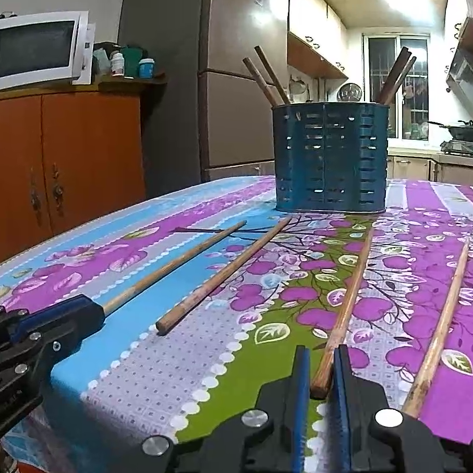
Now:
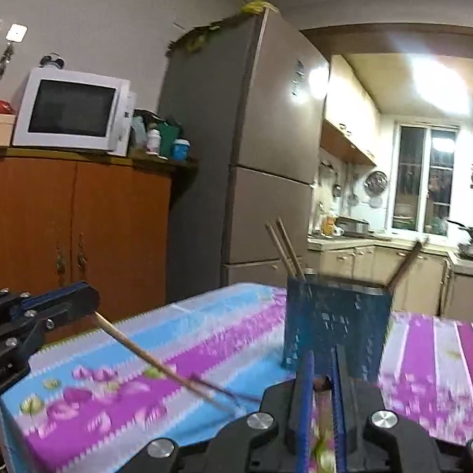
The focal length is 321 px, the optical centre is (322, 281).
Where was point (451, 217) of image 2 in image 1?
[431, 119]
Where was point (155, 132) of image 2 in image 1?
[119, 55]
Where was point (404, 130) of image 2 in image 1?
[373, 41]
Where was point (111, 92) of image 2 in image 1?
[70, 24]
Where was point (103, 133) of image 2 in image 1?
[66, 63]
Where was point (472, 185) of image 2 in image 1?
[448, 89]
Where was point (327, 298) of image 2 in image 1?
[320, 119]
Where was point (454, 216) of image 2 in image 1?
[433, 118]
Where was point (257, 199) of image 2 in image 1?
[231, 101]
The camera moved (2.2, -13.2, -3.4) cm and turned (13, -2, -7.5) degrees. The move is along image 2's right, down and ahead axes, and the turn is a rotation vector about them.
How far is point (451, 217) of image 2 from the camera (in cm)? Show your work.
Match in image 1: (431, 119)
Lens distortion: too large to triangulate
Estimated depth ~ 347.4 cm
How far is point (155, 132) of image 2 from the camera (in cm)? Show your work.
Match in image 1: (119, 55)
Lens distortion: too large to triangulate
Estimated depth ~ 89.9 cm
